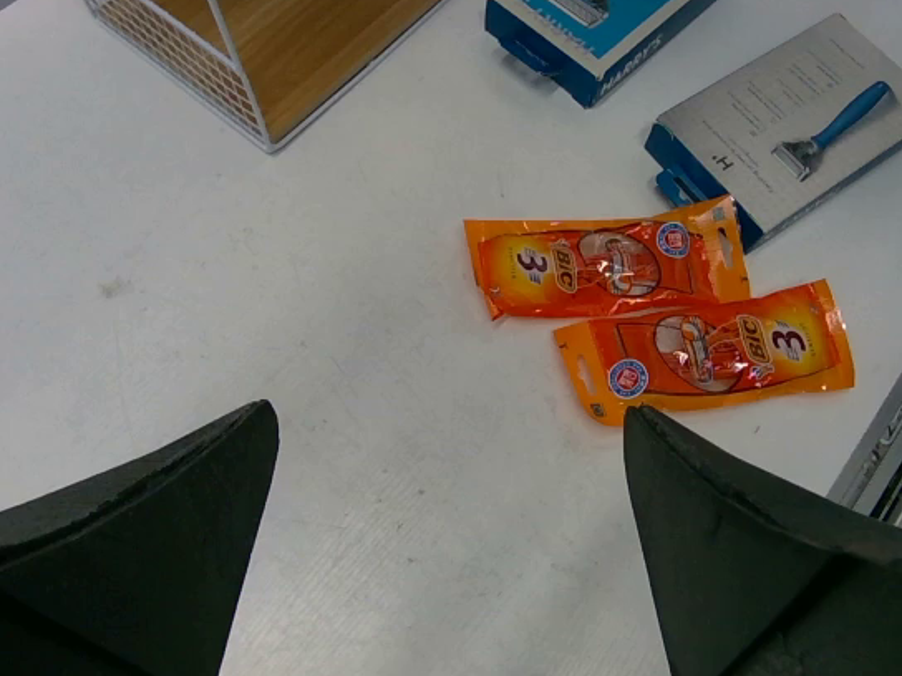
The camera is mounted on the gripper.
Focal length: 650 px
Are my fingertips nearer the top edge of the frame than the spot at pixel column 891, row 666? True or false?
True.
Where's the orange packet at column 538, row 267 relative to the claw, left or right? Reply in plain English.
To line up with the orange packet at column 538, row 267, the gripper must shift right.
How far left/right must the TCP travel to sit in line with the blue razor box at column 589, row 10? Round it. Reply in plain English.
Laterally, the blue razor box at column 589, row 10 lies away from the gripper tips by 9 cm to the right.
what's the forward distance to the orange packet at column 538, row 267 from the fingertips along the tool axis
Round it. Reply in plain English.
Moving straight along its axis, the tool tip reaches the level of the orange packet at column 538, row 267 after 23 cm.
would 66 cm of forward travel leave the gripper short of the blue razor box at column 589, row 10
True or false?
False
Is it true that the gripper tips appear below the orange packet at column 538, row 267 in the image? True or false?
True.
